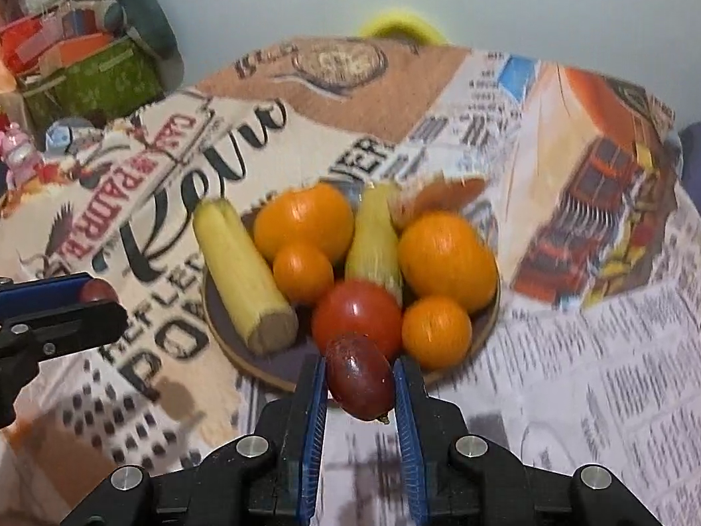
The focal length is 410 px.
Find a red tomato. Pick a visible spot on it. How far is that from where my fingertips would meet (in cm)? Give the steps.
Where the fingertips would meet: at (359, 383), depth ≈ 12.9 cm
Red tomato: at (358, 304), depth ≈ 20.9 cm
Ahead = object depth − fingertip depth = 20.9 − 12.9 = 8.0 cm
Right of the fingertips ≈ 0.0 cm
Down from the fingertips ≈ -1.9 cm
Total distance = √(ahead² + right² + down²) = √(8.0² + 0.0² + (-1.9)²) = 8.2 cm
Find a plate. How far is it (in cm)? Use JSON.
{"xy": [280, 367], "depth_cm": 21.8}
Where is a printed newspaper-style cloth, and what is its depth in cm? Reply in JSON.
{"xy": [627, 355], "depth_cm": 21.4}
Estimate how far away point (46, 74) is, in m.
1.043
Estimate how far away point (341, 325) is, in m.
0.207
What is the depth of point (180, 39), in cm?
132.4
